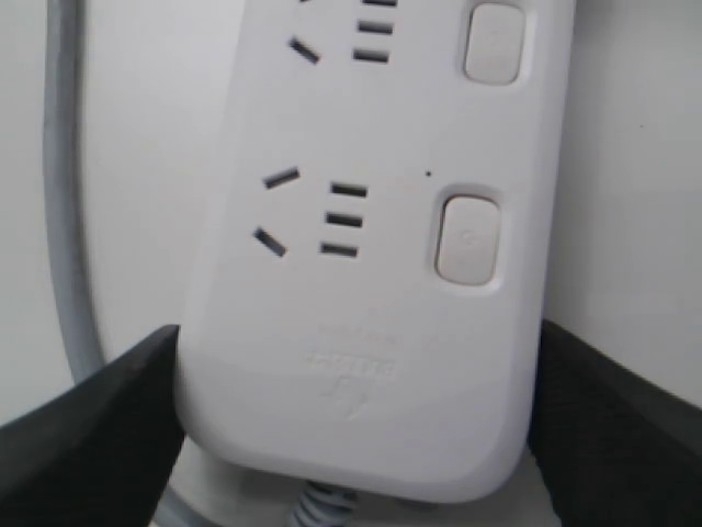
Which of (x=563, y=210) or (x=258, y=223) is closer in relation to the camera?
(x=258, y=223)

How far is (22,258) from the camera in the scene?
14.8 centimetres

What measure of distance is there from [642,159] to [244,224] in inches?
4.01

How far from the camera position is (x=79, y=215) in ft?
0.489

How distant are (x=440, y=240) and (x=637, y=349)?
0.212 ft

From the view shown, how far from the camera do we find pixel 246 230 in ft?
0.349

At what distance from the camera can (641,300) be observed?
0.438ft

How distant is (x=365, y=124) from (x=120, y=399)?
6.6cm

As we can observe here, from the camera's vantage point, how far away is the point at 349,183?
107 mm

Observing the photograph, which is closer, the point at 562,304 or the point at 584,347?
the point at 584,347

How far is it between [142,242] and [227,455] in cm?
6.8

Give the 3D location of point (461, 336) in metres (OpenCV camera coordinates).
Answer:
(0.021, 0.018, 0.101)

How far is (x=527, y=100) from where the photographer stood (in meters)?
0.108

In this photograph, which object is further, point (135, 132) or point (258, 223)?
point (135, 132)

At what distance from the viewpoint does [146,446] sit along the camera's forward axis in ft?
0.305

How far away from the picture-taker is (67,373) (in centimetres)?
14.3

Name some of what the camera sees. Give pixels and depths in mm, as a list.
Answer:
- power strip [373, 286]: 103 mm

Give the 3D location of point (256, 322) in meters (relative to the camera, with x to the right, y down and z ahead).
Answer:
(-0.018, 0.016, 0.103)
